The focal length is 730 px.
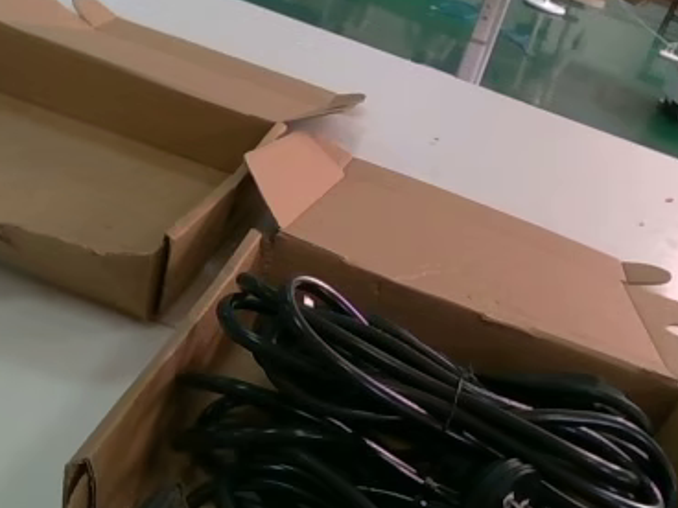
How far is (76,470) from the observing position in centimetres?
24.8

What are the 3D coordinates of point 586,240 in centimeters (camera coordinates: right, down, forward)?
(19.9, -1.1, 56.4)

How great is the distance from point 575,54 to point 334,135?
2916 millimetres

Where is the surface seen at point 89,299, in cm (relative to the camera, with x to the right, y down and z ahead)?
(-12.8, 2.3, 39.1)

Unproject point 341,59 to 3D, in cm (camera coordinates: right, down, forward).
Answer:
(0.3, -20.9, 76.6)

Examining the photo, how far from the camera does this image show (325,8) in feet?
9.892

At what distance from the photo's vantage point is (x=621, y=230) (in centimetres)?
59.2

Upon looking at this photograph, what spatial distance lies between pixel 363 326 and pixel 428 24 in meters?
3.022

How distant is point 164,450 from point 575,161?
51.8 cm

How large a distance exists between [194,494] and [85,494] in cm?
4.8

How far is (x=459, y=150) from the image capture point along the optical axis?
64.8cm

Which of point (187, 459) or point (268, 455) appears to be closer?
point (268, 455)

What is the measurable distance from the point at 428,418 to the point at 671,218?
0.460 m

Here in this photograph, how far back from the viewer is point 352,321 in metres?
0.299

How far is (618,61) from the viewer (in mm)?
3262

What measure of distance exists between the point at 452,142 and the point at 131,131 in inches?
11.27

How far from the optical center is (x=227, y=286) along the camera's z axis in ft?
1.137

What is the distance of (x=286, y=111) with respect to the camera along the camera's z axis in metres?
0.562

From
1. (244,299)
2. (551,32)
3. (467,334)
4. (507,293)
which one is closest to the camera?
(244,299)

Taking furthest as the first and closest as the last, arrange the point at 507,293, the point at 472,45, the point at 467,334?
the point at 472,45
the point at 507,293
the point at 467,334

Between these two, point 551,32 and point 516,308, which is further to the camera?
point 551,32

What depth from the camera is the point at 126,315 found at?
1.273 feet

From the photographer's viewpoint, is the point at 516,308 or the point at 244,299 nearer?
the point at 244,299
